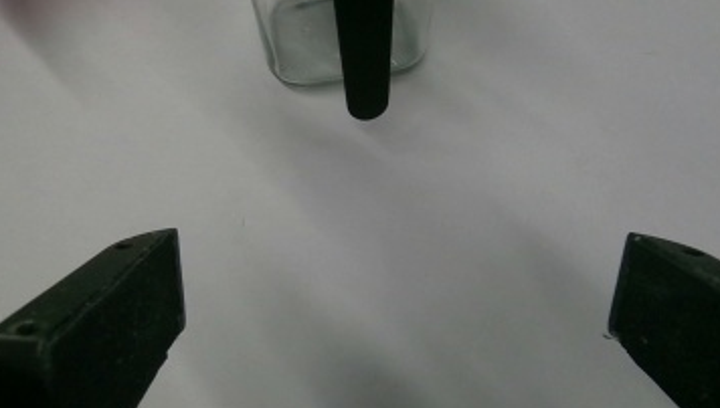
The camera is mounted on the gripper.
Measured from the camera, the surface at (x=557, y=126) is 18.6 cm away.
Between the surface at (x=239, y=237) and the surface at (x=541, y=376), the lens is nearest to the surface at (x=541, y=376).
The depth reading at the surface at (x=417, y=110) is 19.2 cm.
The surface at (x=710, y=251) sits 15.7 cm from the camera.
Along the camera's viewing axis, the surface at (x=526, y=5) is 22.5 cm out.
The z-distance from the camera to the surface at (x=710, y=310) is 7.1 cm.
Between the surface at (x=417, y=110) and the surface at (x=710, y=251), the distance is 12.0 cm.
